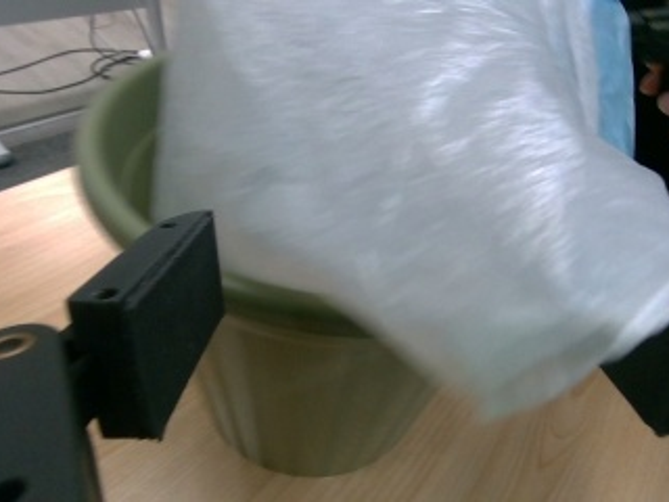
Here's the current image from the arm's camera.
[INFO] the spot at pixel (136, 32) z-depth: 219.7 cm
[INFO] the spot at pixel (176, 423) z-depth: 30.0 cm
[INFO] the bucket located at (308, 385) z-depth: 18.3 cm
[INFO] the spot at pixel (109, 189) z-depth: 15.6 cm
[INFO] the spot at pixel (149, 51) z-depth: 201.7 cm
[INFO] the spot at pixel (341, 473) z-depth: 28.1 cm
